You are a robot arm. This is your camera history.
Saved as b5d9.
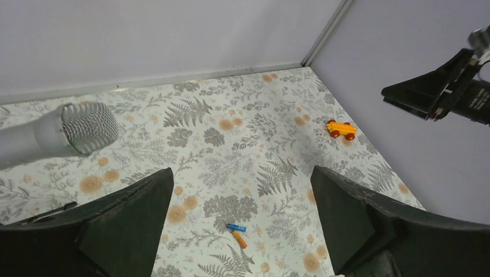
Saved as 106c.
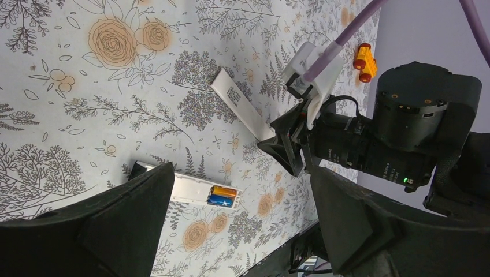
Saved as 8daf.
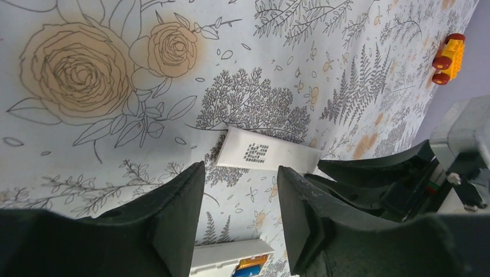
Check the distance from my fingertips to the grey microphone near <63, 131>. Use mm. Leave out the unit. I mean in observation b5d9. 155
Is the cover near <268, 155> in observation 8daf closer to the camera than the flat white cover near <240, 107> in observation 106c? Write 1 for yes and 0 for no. 1
